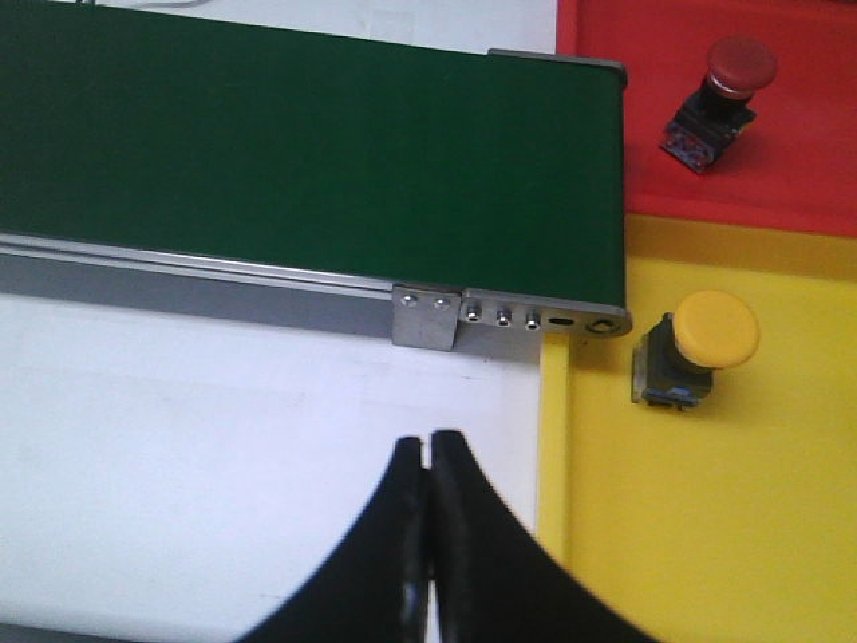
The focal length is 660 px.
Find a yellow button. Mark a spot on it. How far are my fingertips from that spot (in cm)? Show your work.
Where the fingertips would meet: at (440, 487), depth ≈ 11.7 cm
Yellow button: at (715, 327), depth ≈ 29.7 cm
Ahead = object depth − fingertip depth = 29.7 − 11.7 = 18.0 cm
Right of the fingertips ≈ 12.8 cm
Down from the fingertips ≈ -2.2 cm
Straight-line distance = √(ahead² + right² + down²) = √(18.0² + 12.8² + (-2.2)²) = 22.2 cm
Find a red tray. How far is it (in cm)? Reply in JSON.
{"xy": [786, 177], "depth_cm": 42.8}
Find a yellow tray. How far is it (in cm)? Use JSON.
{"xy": [706, 519], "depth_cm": 33.2}
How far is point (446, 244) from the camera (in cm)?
32.0
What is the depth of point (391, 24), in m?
0.473
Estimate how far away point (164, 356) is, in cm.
36.1
